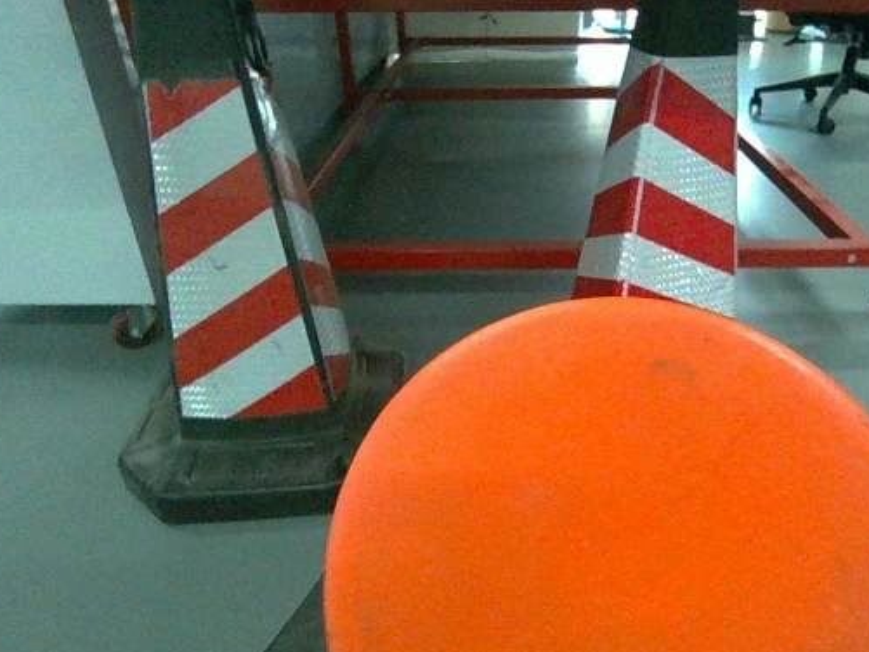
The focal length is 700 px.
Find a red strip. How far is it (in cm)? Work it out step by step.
Position in the image: (202, 219)
Opposite edges: (163, 245), (263, 180)
Size in the image = √((263 − 163)² + (245 − 180)²) = 119 px
True size ≈ 13.7 cm
Distance = focal length × true size / size in the image = 700 × 13.7 / 119 = 80.6 cm
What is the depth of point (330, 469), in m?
0.879
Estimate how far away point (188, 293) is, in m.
0.813
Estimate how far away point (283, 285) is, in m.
0.825
